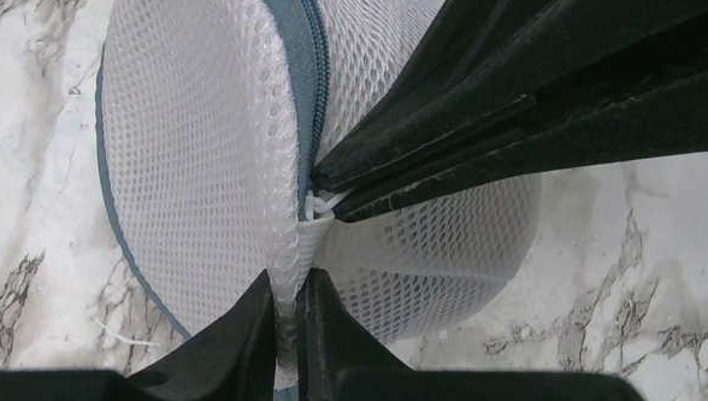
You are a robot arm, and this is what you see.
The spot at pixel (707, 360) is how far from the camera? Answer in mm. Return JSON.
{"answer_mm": 294}

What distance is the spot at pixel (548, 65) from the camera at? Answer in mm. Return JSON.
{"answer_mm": 92}

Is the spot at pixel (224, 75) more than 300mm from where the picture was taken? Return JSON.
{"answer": false}

